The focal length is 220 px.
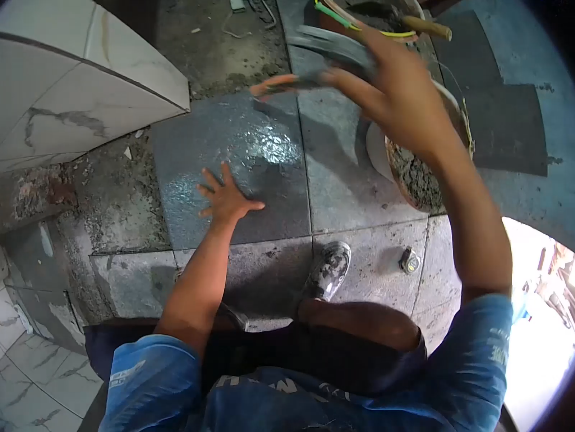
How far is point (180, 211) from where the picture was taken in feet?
1.80

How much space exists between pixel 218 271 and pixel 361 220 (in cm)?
41.8

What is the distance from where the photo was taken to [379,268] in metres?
0.64

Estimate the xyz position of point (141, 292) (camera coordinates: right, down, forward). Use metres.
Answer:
(-0.493, 0.262, 0.602)

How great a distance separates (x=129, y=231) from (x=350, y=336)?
2.310ft

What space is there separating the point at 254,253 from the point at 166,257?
271mm

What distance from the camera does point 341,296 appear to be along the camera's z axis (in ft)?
2.15

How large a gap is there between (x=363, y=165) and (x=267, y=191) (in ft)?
0.88

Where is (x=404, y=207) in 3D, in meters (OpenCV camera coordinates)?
(0.354, -0.025, 0.598)

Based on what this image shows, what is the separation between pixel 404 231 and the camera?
0.62 metres

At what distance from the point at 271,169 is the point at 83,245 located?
0.74 meters

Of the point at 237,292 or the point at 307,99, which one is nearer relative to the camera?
the point at 307,99

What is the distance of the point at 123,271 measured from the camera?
587 mm

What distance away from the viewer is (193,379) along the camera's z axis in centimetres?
18.9

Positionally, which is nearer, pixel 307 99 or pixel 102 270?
pixel 307 99

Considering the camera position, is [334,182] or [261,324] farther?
[261,324]

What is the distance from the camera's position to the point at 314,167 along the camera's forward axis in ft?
1.83

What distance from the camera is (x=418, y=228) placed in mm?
629

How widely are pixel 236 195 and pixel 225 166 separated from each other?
98 millimetres

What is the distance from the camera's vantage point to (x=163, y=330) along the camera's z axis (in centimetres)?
24.7

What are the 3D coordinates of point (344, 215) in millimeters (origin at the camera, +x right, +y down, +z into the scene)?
(155, -2, 592)
